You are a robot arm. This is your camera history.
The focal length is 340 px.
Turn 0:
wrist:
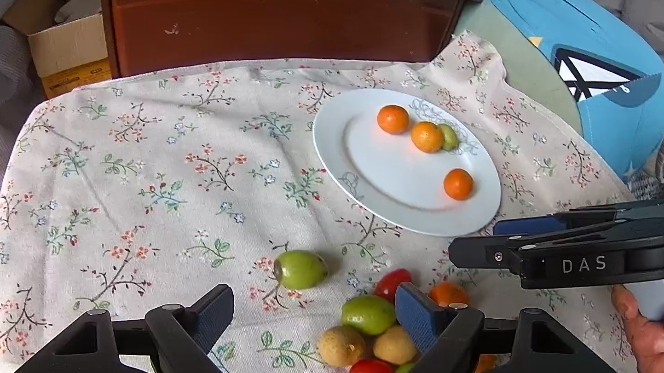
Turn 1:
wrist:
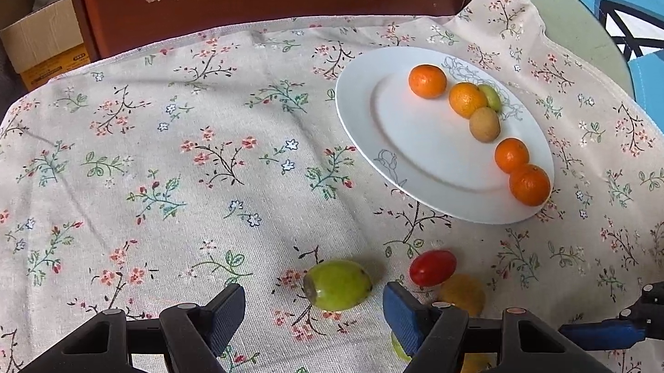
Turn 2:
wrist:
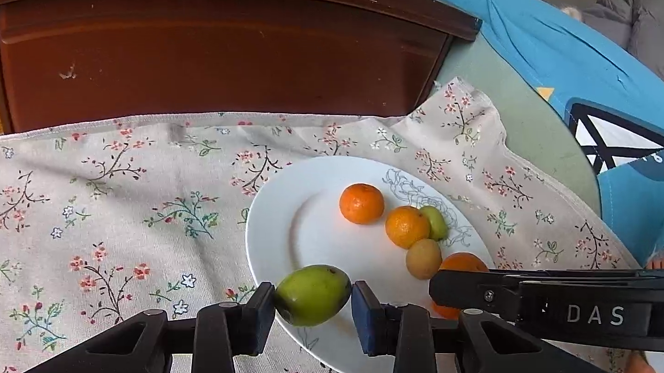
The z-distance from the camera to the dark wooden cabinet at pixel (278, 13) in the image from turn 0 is 333 millimeters.
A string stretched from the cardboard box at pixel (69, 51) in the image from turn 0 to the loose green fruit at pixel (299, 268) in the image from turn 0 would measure 443 millimeters.
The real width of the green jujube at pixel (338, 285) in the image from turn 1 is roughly 35 millimeters.
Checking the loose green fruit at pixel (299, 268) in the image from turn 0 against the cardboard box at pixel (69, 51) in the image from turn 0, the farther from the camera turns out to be the cardboard box.
